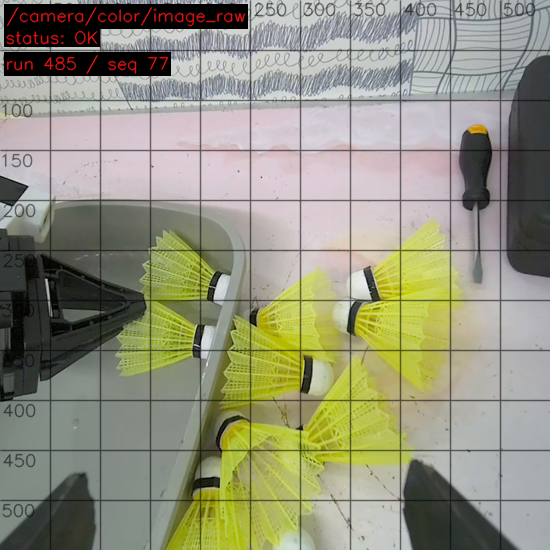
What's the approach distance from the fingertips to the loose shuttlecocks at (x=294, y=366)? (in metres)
about 0.150 metres
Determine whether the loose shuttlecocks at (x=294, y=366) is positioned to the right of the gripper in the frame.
yes
